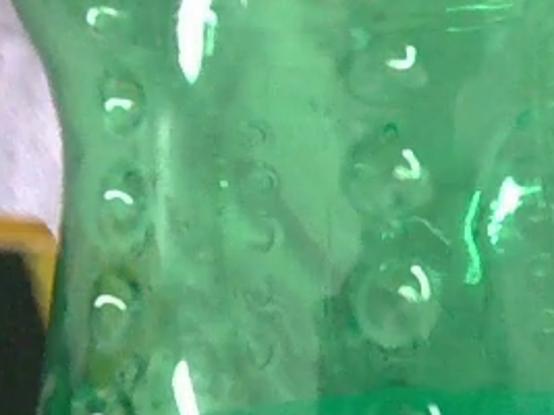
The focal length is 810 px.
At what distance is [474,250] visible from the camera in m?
0.06

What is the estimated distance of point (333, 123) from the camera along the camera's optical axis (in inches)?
2.45

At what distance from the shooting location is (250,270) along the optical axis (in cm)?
6.2

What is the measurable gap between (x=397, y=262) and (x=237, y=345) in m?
0.01

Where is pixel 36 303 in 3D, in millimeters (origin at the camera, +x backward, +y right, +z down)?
(-153, -42, 18)

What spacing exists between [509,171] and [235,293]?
0.02 m

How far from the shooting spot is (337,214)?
0.06m

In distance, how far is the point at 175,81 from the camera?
0.07m

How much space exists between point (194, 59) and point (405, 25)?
0.057 ft

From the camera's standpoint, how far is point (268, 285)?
0.200 ft

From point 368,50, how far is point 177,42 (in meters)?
0.02

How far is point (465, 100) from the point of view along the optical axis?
62 millimetres

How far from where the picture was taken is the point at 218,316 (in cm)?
6.2

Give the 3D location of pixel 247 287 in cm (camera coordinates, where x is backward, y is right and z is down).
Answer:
(-6.1, -0.2, 0.6)

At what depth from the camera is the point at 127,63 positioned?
7.1cm

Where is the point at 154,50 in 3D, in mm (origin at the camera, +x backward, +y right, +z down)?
(-70, -10, -13)
